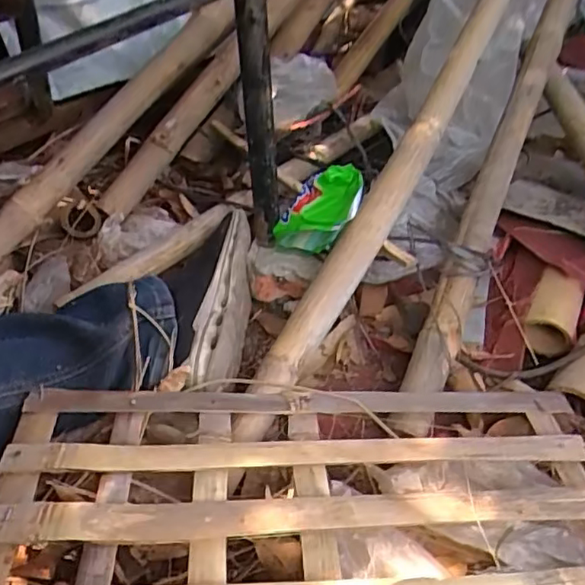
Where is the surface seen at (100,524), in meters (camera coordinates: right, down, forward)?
(-0.147, 0.178, 0.464)

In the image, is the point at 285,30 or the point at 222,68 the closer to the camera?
the point at 222,68

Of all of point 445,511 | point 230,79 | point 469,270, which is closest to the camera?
point 445,511

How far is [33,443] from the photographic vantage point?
1.752 ft

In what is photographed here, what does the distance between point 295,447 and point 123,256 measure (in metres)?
0.40

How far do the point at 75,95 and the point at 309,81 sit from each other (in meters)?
0.46

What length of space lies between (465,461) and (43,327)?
1.472ft

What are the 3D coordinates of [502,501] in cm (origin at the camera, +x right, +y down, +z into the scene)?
(17.5, 17.4, 50.2)

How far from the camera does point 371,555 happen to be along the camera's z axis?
18.95 inches

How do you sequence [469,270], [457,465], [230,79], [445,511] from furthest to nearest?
[230,79], [469,270], [457,465], [445,511]

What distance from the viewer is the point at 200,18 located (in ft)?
3.73

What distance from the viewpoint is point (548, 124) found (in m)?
1.07

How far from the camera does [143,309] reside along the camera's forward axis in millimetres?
650

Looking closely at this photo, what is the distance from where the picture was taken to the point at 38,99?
3.294 feet

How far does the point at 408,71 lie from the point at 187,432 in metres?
0.85

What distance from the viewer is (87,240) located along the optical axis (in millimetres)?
810

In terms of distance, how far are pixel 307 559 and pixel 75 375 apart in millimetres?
296

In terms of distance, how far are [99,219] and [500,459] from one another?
1.891 feet

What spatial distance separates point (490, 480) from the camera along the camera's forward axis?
22.30 inches

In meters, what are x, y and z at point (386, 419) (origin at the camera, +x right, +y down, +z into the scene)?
(0.095, 0.128, 0.609)

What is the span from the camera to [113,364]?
2.029ft

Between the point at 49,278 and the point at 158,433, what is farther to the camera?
the point at 49,278

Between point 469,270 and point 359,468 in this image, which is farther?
point 469,270
